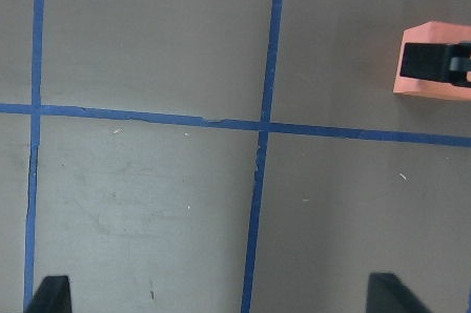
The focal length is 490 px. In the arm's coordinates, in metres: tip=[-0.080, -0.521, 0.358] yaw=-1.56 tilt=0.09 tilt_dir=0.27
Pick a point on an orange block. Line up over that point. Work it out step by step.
Orange block: pixel (434, 32)
Spot straight below the gripper: (210, 162)
Gap right in the picture ≈ 0.197 m
Gap up in the picture ≈ 0.121 m
Picture right, in the arm's axes = (cos(yaw), sin(yaw)) = (cos(-1.56), sin(-1.56)) = (0.011, -1.000)
Picture up, in the arm's axes = (-sin(yaw), cos(yaw)) = (1.000, 0.011)
Move = gap right · picture right + gap up · picture up = 0.197 · (0.011, -1.000) + 0.121 · (1.000, 0.011) = (0.123, -0.196) m
Target = tip + move = (-0.080, -0.521) + (0.123, -0.196) = (0.043, -0.717) m
Distance to move = √(0.123² + (-0.196)²) = 0.231 m
Lined up before moving (within 0.02 m)? 0.231 ≥ 0.02, so no
